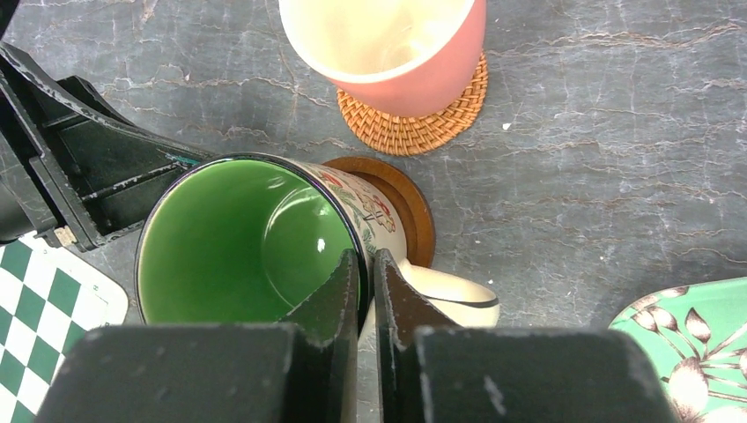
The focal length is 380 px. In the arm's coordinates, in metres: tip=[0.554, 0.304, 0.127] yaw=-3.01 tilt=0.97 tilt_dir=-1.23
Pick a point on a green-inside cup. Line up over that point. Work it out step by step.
Green-inside cup: at (245, 238)
Where the gripper would land: (416, 247)
Gap right in the image: about -0.077 m
Gap up in the image: about 0.006 m
Image right, in the arm's axes = (cos(yaw), sin(yaw)) = (cos(-3.01), sin(-3.01)) = (-0.991, -0.131)
Image up, in the arm's axes = (-sin(yaw), cos(yaw)) = (0.131, -0.991)
Move = gap right * image right + gap up * image up = -0.077 * (-0.991, -0.131) + 0.006 * (0.131, -0.991) = (0.077, 0.004) m
Target = tip + move = (0.554, 0.304) + (0.077, 0.004) = (0.631, 0.308) m
Distance to move = sqrt(0.077^2 + 0.004^2) = 0.077 m
Lined up before the move (within 0.02 m)? 0.077 >= 0.02, so no
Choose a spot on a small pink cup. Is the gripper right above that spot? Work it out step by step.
Small pink cup: at (395, 48)
Where the gripper would land: (416, 247)
Gap right in the image: about -0.009 m
Gap up in the image: about 0.127 m
Image right, in the arm's axes = (cos(yaw), sin(yaw)) = (cos(-3.01), sin(-3.01)) = (-0.991, -0.131)
Image up, in the arm's axes = (-sin(yaw), cos(yaw)) = (0.131, -0.991)
Move = gap right * image right + gap up * image up = -0.009 * (-0.991, -0.131) + 0.127 * (0.131, -0.991) = (0.026, -0.125) m
Target = tip + move = (0.554, 0.304) + (0.026, -0.125) = (0.580, 0.179) m
Distance to move = sqrt(0.026^2 + (-0.125)^2) = 0.128 m
Lined up (within 0.02 m)? 0.128 >= 0.02, so no
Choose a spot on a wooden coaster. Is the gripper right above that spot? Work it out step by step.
Wooden coaster: at (380, 174)
Where the gripper would land: (416, 247)
Gap right in the image: about -0.023 m
Gap up in the image: about 0.047 m
Image right, in the arm's axes = (cos(yaw), sin(yaw)) = (cos(-3.01), sin(-3.01)) = (-0.991, -0.131)
Image up, in the arm's axes = (-sin(yaw), cos(yaw)) = (0.131, -0.991)
Move = gap right * image right + gap up * image up = -0.023 * (-0.991, -0.131) + 0.047 * (0.131, -0.991) = (0.029, -0.044) m
Target = tip + move = (0.554, 0.304) + (0.029, -0.044) = (0.583, 0.260) m
Distance to move = sqrt(0.029^2 + (-0.044)^2) = 0.053 m
Lined up (within 0.02 m)? 0.053 >= 0.02, so no
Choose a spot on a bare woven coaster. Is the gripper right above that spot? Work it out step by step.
Bare woven coaster: at (397, 136)
Where the gripper would land: (416, 247)
Gap right in the image: about -0.011 m
Gap up in the image: about 0.072 m
Image right, in the arm's axes = (cos(yaw), sin(yaw)) = (cos(-3.01), sin(-3.01)) = (-0.991, -0.131)
Image up, in the arm's axes = (-sin(yaw), cos(yaw)) = (0.131, -0.991)
Move = gap right * image right + gap up * image up = -0.011 * (-0.991, -0.131) + 0.072 * (0.131, -0.991) = (0.020, -0.070) m
Target = tip + move = (0.554, 0.304) + (0.020, -0.070) = (0.574, 0.234) m
Distance to move = sqrt(0.020^2 + (-0.070)^2) = 0.073 m
Lined up (within 0.02 m)? 0.073 >= 0.02, so no
